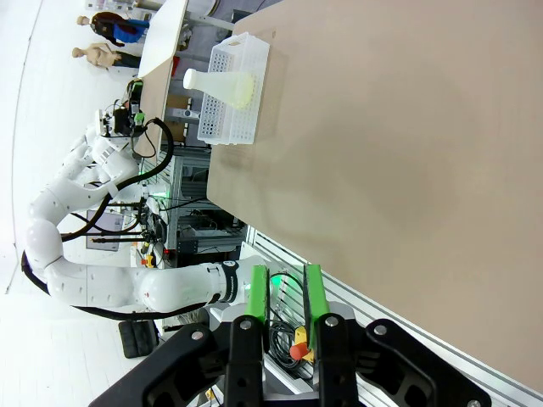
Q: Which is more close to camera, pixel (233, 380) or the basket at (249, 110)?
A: Pixel (233, 380)
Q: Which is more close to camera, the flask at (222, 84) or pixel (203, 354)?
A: Pixel (203, 354)
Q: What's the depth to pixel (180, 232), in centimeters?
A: Roughly 210.1 cm
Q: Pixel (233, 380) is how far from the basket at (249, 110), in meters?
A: Roughly 0.708 m
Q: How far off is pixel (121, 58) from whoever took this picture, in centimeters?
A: Roughly 379.0 cm
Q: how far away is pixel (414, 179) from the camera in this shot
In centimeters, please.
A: Roughly 41.2 cm
